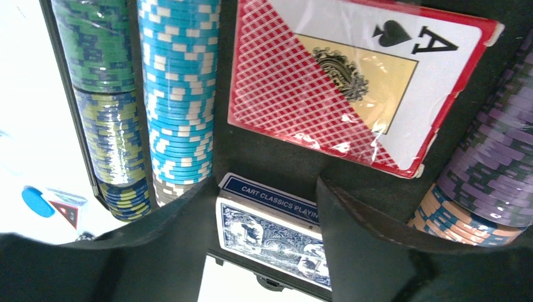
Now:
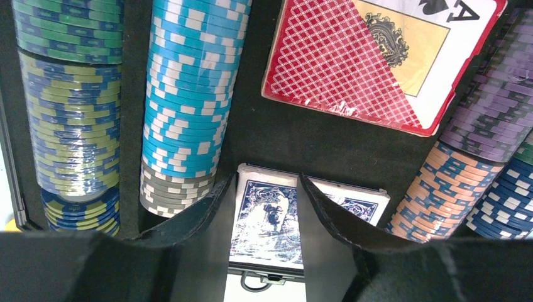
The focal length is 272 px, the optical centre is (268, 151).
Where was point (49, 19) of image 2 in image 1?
[78, 64]
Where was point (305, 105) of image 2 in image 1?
[266, 133]
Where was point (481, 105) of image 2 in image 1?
[479, 151]
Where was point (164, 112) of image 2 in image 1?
[153, 132]
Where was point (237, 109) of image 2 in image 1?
[219, 130]
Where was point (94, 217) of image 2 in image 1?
[128, 199]
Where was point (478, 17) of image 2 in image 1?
[456, 48]
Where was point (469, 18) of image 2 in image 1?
[442, 49]
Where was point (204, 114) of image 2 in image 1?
[181, 136]
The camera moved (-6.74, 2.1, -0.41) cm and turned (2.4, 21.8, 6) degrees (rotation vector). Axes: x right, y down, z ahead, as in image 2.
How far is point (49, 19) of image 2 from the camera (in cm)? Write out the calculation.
In image 1: (78, 64)
Lens distortion: small
Without the rotation = (78, 64) rotated by (-2.4, -21.8, -6) degrees = (-155, 74)
Shift in x = -155 − 49 = -204 px
Pixels from centre = -155 − 268 = -423 px
Depth = (focal length × move right − pixels from centre × move ahead) ÷ shift = (272 × (-6.74) − (-423) × (-0.41)) ÷ (-204) = (-1833.28 − 173.43) ÷ (-204) = -2006.71 ÷ (-204) = 9.8 cm
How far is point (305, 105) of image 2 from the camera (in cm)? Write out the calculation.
In image 1: (266, 133)
Lens distortion: small
Without the rotation = (266, 133) rotated by (-2.4, -21.8, -6) degrees = (156, 150)
Shift in x = 156 − 305 = -149 px
Pixels from centre = 156 − 268 = -112 px
Depth = (focal length × move right − pixels from centre × move ahead) ÷ shift = (272 × (-6.74) − (-112) × (-0.41)) ÷ (-149) = (-1833.28 − 45.92) ÷ (-149) = -1879.2 ÷ (-149) = 12.6 cm
